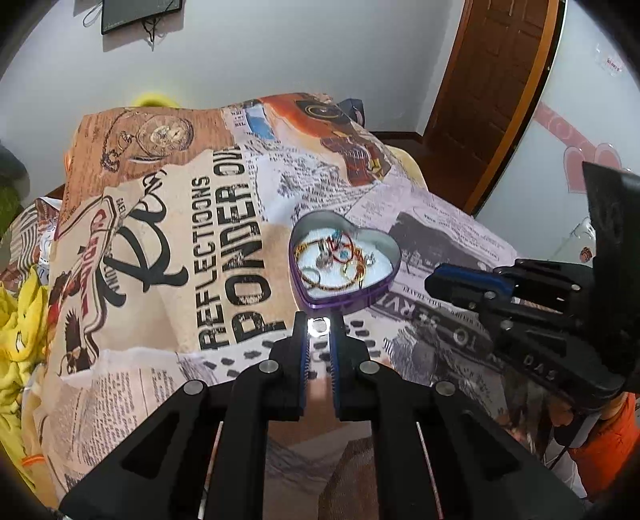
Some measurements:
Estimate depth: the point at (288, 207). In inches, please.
About 10.4 inches.
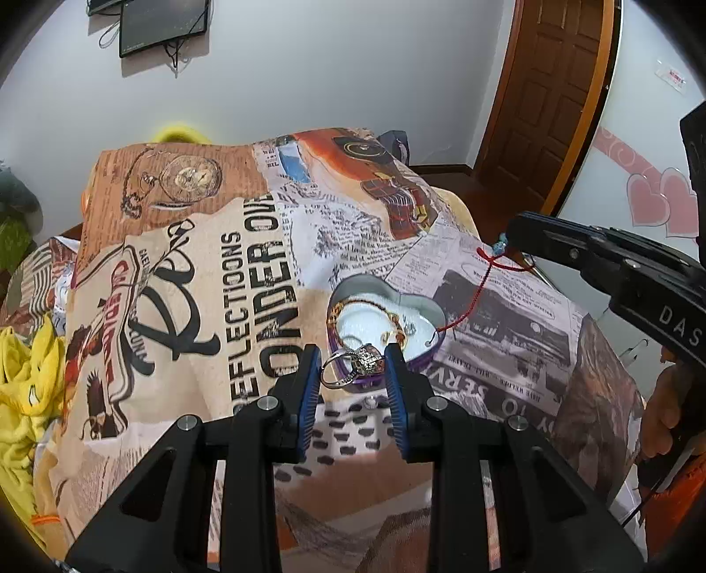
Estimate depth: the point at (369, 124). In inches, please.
About 54.3 inches.
